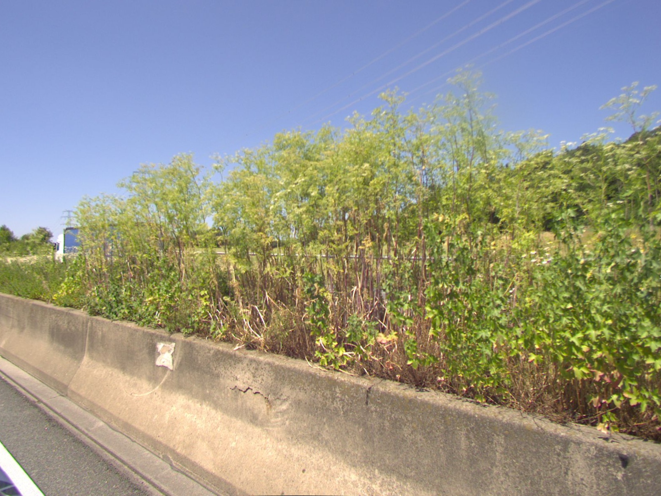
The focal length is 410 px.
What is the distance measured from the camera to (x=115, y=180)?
13.6ft

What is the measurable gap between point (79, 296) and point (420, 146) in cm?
443

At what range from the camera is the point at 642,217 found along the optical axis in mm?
2000

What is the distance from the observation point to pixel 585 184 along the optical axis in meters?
2.32

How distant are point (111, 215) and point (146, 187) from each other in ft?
2.24

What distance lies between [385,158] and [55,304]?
16.0ft

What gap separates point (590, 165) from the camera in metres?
2.32

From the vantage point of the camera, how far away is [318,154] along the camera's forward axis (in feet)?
12.3

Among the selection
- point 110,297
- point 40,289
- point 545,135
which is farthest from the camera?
point 40,289

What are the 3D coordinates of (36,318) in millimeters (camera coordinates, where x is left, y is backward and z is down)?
(4070, -5424, 949)

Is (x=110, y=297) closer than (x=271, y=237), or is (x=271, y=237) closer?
(x=271, y=237)

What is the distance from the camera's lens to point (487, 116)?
2234mm

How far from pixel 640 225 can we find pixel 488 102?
997mm

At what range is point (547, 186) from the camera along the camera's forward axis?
243 centimetres

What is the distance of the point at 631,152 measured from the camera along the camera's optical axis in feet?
7.53

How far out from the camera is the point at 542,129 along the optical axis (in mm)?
2306

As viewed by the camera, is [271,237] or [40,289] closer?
[271,237]

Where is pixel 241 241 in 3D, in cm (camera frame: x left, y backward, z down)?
(69, -315, -5)

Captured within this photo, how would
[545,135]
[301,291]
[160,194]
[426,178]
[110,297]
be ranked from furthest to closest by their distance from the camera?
[160,194], [110,297], [301,291], [426,178], [545,135]

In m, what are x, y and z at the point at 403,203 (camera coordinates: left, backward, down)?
(-0.44, -2.57, -0.27)

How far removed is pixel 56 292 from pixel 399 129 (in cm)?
499

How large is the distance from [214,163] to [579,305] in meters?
3.28

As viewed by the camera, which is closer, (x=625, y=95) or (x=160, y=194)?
(x=625, y=95)
